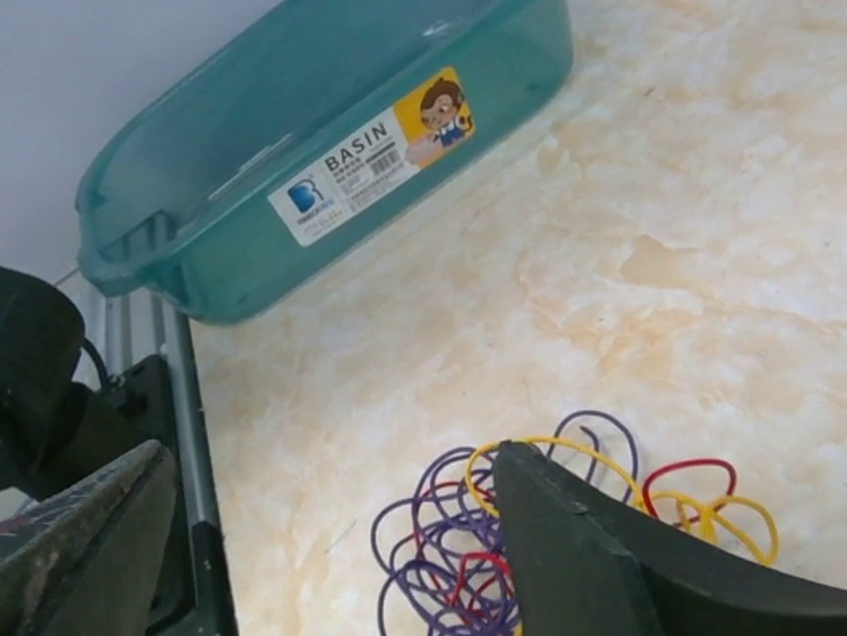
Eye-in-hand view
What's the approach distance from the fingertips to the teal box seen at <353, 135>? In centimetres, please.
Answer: 25 cm ahead.
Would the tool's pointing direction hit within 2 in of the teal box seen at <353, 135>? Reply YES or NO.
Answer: NO
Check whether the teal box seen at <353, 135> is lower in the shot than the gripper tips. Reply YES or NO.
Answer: NO.
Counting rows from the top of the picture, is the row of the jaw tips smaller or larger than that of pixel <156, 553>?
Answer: The row number is smaller for the jaw tips.
